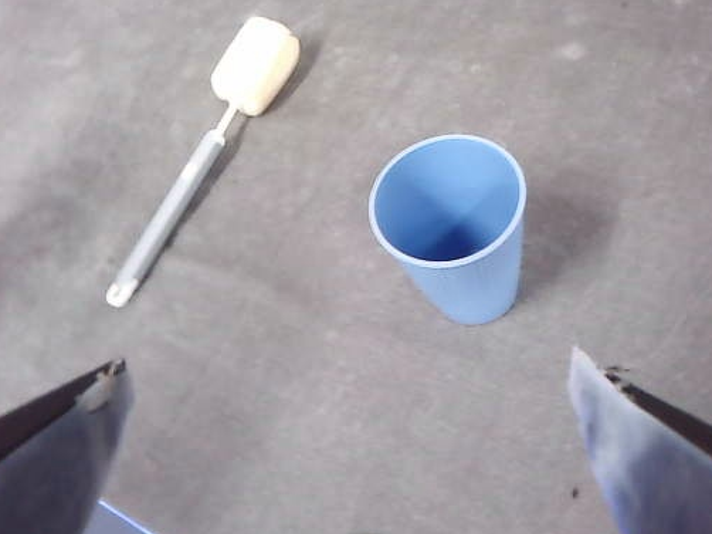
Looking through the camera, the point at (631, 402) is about 11.2 cm away.
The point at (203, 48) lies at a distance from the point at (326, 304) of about 32.0 cm.
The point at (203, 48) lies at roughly 62.0 cm from the camera.
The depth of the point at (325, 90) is 54.5 cm.
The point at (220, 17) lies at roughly 63.6 cm from the camera.
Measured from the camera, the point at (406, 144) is 49.3 cm away.
